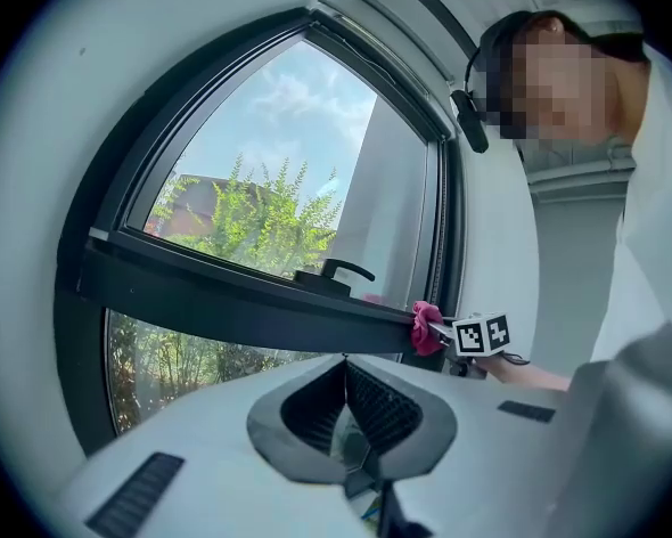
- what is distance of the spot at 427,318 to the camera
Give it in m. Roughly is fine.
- 0.38 m or so.
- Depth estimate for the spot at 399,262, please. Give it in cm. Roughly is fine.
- It's roughly 59 cm from the lens.
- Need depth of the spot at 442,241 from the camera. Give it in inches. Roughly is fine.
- About 19 in.
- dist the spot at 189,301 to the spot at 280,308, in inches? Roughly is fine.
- It comes to 5 in.
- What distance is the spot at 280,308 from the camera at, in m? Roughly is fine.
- The camera is 0.23 m from the spot at 280,308.
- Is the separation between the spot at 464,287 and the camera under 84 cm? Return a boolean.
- true
